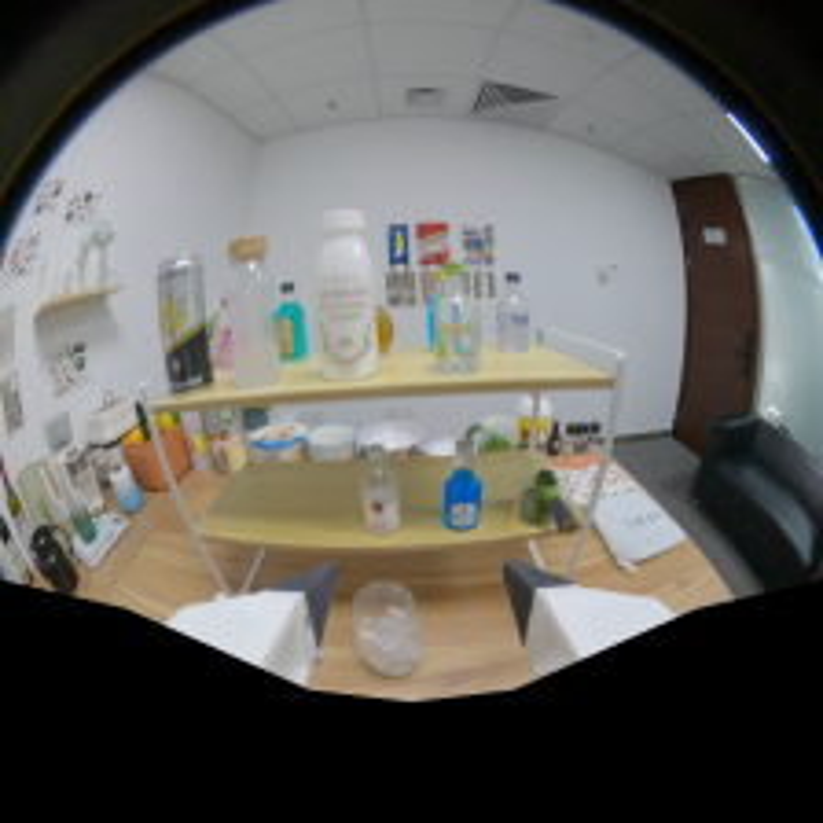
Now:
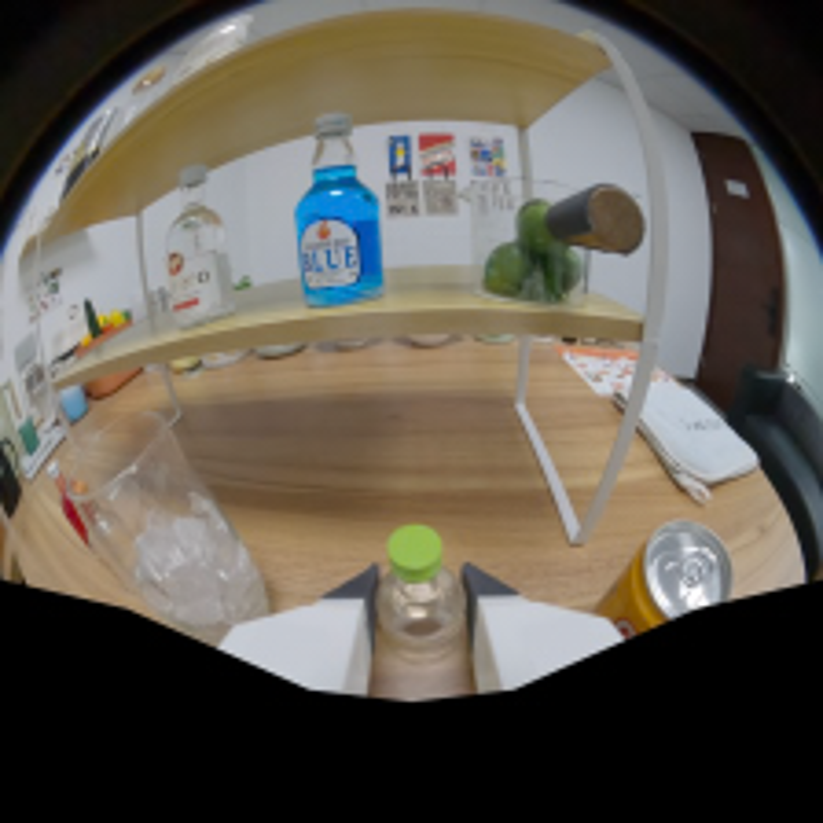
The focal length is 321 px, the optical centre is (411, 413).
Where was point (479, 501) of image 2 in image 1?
[504, 585]
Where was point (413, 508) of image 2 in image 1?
[471, 592]
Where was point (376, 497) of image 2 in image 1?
[450, 588]
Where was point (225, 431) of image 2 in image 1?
hidden
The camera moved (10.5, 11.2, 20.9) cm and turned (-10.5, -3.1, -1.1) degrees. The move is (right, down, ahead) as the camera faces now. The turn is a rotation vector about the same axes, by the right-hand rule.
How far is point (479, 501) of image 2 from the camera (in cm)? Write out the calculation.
Match in image 1: (504, 585)
Lens distortion: too large to triangulate
Estimated depth: about 24.1 cm
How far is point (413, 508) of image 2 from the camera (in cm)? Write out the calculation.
Match in image 1: (471, 592)
Lens distortion: too large to triangulate
Estimated depth: about 23.9 cm
